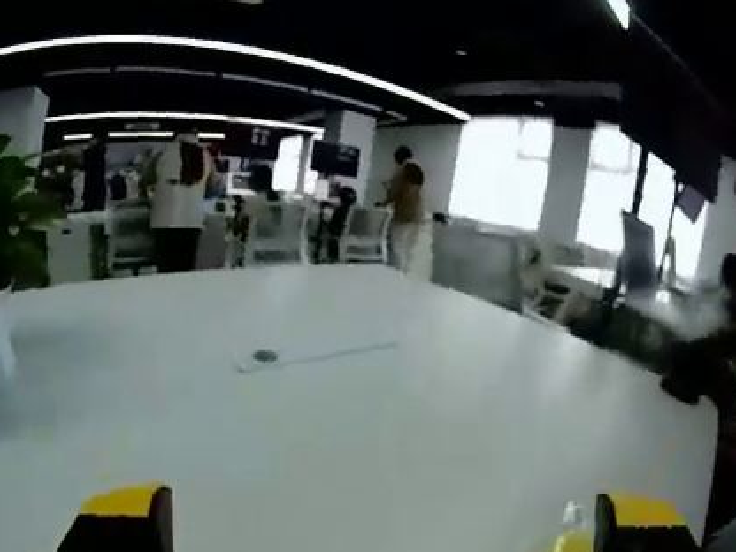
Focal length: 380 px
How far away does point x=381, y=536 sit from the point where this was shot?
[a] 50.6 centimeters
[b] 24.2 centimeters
[b] 24.2 centimeters
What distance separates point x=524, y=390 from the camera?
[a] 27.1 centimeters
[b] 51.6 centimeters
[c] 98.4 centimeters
[b] 51.6 centimeters
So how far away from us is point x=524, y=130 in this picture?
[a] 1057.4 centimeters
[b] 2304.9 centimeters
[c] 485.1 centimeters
[c] 485.1 centimeters
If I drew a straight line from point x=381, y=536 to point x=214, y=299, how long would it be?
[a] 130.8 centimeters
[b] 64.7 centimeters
[b] 64.7 centimeters
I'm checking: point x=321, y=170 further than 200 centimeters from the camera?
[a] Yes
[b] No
[a] Yes
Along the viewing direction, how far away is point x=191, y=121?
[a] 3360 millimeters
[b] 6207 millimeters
[b] 6207 millimeters
